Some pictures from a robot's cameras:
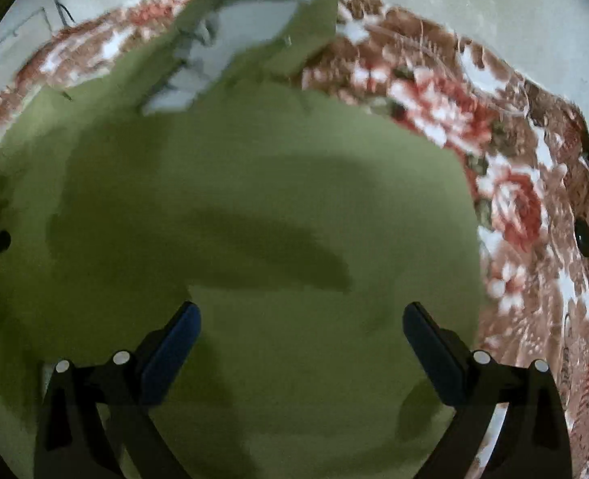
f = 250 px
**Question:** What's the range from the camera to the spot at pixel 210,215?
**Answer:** 15.9 cm

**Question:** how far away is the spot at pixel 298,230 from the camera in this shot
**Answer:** 16.0 cm

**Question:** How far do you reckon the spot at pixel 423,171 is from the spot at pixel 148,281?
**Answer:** 22.9 cm

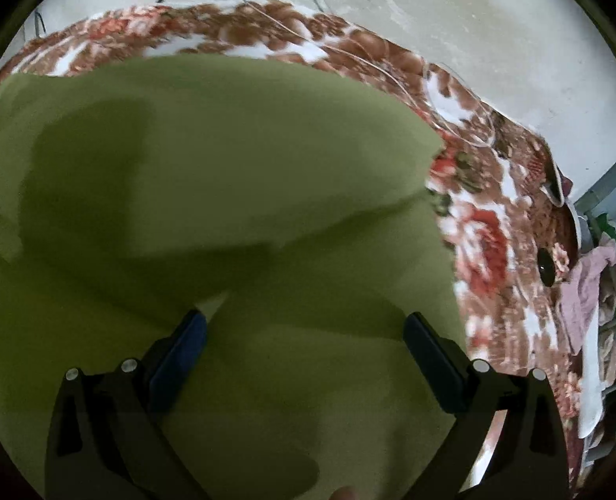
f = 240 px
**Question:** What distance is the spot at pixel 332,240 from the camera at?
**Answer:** 14.0 cm

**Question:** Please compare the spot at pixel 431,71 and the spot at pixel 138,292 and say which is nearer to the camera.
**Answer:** the spot at pixel 138,292

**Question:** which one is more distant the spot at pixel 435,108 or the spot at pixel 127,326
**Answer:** the spot at pixel 435,108

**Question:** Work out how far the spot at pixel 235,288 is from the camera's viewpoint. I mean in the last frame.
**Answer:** 11.7 cm

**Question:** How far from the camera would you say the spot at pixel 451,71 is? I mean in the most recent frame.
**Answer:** 33.6 cm

